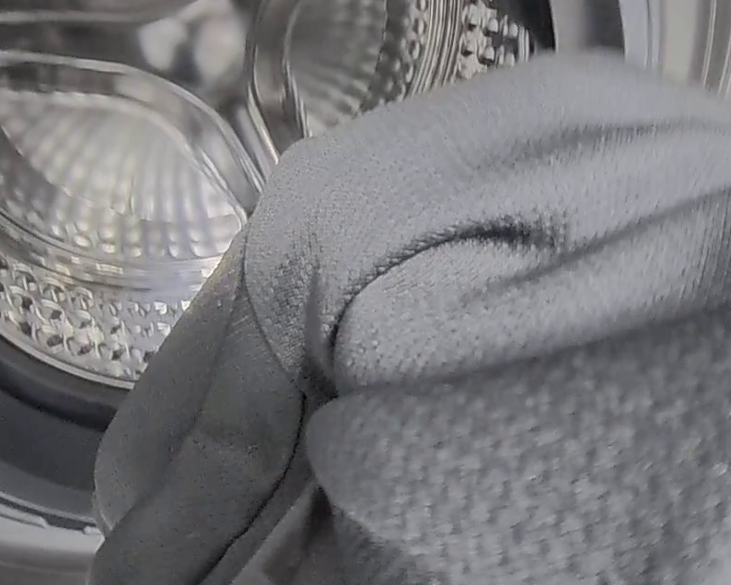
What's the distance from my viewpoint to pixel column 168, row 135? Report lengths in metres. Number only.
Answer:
0.390
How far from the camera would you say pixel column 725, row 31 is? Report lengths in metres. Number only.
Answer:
0.174
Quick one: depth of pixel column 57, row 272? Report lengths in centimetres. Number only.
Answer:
36.9
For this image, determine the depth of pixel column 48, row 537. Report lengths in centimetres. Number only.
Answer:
18.4
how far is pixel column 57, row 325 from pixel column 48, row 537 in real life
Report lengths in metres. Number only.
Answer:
0.207
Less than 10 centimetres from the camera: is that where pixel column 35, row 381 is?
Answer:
no
